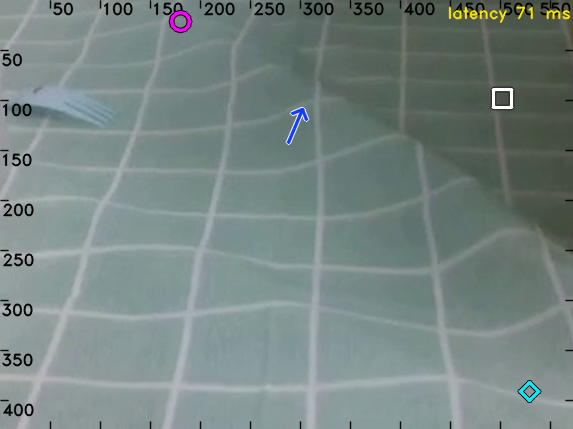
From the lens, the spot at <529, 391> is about 37.0 cm away.
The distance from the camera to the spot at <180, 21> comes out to 66.0 cm.
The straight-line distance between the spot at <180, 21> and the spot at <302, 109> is 15.1 cm.
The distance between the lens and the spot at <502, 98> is 57.3 cm.
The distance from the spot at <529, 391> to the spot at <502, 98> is 23.7 cm.
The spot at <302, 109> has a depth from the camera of 54.3 cm.
